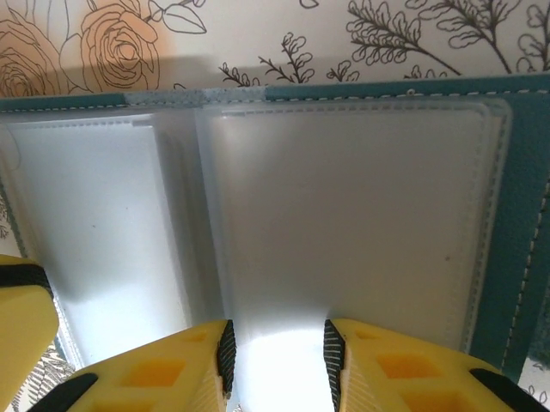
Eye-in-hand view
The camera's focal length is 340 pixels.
In camera coordinates, pixel [271, 108] has a depth of 3 in.
Between pixel [82, 378] and pixel [339, 108], the distance is 3 in.
In the depth comparison of pixel [339, 108] and pixel [35, 325], the closer one is pixel [339, 108].
